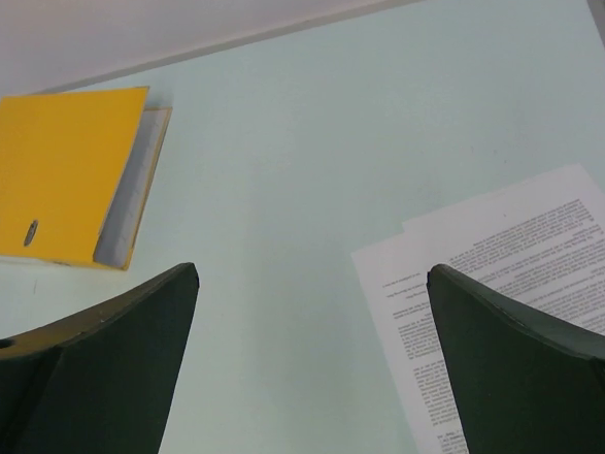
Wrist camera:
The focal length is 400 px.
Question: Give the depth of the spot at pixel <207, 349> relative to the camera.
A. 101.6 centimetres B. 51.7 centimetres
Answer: B. 51.7 centimetres

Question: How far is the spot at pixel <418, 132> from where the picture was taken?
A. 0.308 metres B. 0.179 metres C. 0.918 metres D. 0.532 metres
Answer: D. 0.532 metres

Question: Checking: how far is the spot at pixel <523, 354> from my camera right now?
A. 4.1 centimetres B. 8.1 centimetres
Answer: B. 8.1 centimetres

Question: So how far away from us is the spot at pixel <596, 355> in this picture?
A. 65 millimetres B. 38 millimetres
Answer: A. 65 millimetres

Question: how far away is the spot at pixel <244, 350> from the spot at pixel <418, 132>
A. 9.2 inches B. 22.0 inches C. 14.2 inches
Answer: C. 14.2 inches

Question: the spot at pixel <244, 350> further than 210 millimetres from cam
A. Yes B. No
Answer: A. Yes

